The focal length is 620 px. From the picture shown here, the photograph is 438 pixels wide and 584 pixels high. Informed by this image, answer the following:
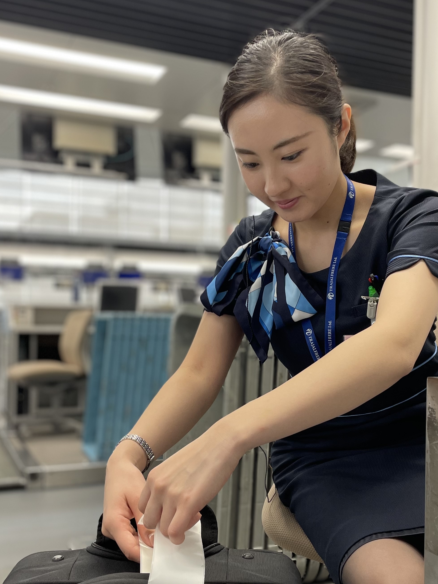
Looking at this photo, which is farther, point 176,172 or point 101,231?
point 101,231

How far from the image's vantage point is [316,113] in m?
0.88

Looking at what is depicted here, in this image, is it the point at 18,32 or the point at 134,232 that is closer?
the point at 18,32

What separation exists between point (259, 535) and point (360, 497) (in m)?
0.80

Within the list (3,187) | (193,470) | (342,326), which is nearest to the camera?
(193,470)

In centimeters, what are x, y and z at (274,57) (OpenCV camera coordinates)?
(8, -33, 89)

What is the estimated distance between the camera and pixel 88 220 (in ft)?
49.6

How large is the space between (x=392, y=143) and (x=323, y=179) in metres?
7.33

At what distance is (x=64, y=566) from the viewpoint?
0.83 m

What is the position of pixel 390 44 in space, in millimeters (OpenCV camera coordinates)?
(1390, -1991, 5064)

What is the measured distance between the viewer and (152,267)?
16.3 meters

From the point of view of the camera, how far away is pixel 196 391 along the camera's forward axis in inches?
40.2

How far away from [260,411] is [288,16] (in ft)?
15.0

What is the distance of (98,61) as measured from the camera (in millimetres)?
5554

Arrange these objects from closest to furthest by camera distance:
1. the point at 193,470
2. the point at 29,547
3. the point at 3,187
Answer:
1. the point at 193,470
2. the point at 29,547
3. the point at 3,187

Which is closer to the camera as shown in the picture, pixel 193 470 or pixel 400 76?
pixel 193 470

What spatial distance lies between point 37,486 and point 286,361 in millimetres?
2740

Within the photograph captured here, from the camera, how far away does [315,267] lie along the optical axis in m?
1.01

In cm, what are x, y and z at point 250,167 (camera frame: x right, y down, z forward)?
(5, -18, 92)

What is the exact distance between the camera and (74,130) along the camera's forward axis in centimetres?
674

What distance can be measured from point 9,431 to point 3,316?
195 cm

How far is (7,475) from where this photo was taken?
3541 millimetres

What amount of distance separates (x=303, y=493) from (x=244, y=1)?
13.8ft
